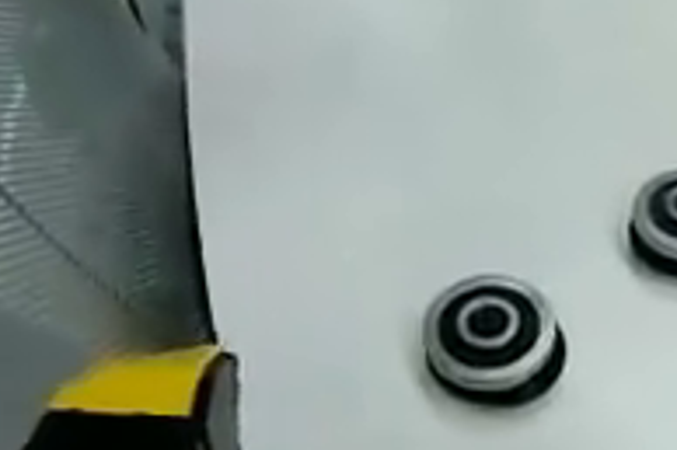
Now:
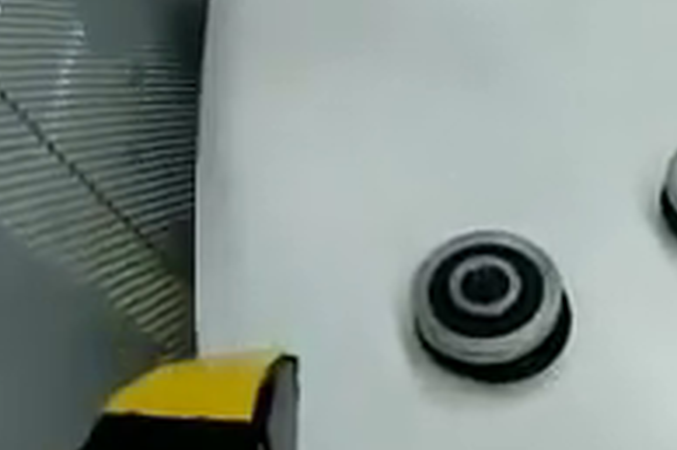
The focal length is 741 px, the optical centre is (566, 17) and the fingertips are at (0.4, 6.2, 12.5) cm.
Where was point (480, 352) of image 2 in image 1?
[488, 380]
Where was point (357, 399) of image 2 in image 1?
[375, 430]
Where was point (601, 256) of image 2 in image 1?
[580, 288]
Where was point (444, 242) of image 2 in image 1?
[448, 287]
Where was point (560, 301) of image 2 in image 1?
[554, 331]
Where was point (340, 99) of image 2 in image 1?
[314, 161]
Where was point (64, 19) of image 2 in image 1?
[40, 98]
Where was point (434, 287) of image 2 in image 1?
[443, 326]
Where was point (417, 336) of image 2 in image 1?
[429, 369]
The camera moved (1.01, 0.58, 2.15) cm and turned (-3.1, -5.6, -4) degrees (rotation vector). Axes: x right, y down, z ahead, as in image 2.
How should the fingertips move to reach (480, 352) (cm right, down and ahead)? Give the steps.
Match in image 1: (488, 380)
Lens distortion: too large to triangulate
Depth by eye ≈ 17.5 cm
Right of the camera ≈ -2.2 cm
Down from the camera ≈ 8.6 cm
Offset = (right, down, depth) − fingertips = (-2.2, 8.6, 17.5) − (0.4, 6.2, 12.5) = (-2.6, 2.4, 5.0) cm
Would the fingertips close on that exact spot? no
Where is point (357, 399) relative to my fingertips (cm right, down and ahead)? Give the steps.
Match in image 1: (375, 430)
Lens distortion: too large to triangulate
Depth by eye ≈ 17.7 cm
Right of the camera ≈ -5.7 cm
Down from the camera ≈ 10.4 cm
Offset = (right, down, depth) − fingertips = (-5.7, 10.4, 17.7) − (0.4, 6.2, 12.5) = (-6.1, 4.2, 5.2) cm
Would the fingertips close on that exact spot? no
